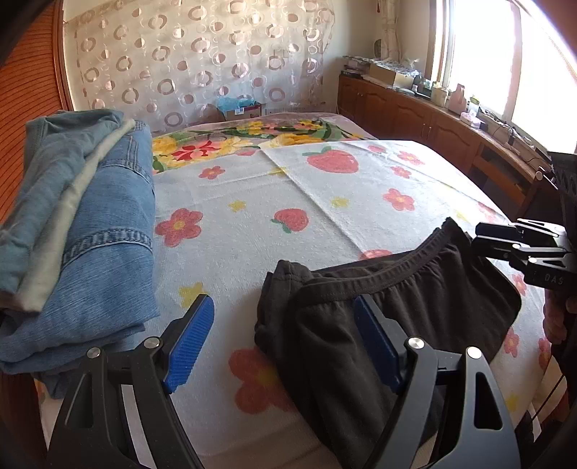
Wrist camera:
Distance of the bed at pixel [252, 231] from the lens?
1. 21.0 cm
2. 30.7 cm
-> 1
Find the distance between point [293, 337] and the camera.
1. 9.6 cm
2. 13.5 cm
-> 2
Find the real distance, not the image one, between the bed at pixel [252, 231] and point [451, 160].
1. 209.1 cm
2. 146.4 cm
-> 2
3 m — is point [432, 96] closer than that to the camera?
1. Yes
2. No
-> 1
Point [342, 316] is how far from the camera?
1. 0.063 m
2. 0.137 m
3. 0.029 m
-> 2
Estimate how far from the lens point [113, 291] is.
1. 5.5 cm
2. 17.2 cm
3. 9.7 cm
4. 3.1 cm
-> 3
